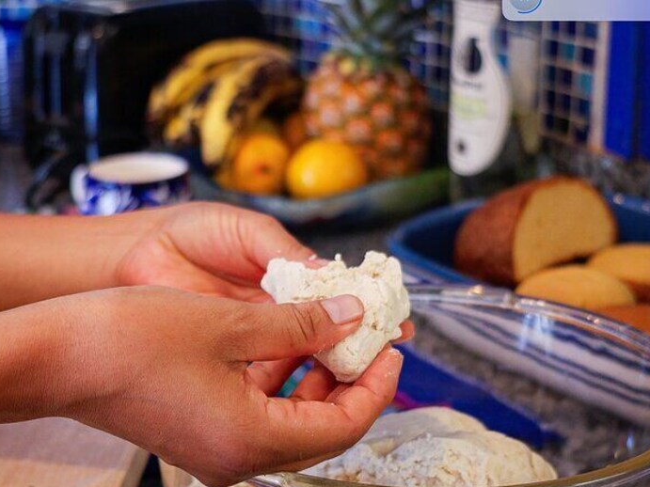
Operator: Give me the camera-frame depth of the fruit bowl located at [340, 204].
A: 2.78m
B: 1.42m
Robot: B
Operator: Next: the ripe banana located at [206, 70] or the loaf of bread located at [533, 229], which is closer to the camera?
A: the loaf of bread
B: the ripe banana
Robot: A
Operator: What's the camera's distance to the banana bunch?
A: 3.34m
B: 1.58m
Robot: B
